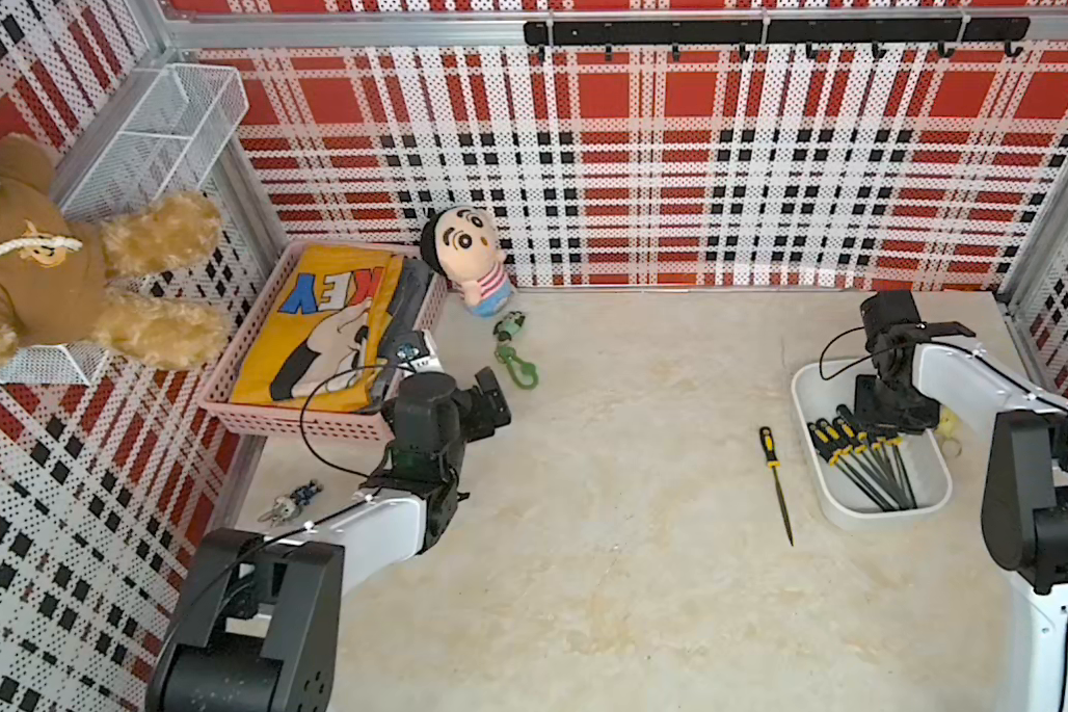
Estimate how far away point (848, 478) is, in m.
1.02
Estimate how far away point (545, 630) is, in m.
0.89
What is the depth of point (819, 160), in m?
1.11
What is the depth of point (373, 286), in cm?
112.1
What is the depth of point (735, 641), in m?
0.89
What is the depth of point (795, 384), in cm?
104.7
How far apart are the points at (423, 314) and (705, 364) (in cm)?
42.5
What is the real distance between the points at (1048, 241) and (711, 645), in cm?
79.8
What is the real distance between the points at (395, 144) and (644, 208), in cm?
37.6
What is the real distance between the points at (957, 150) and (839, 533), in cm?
57.2
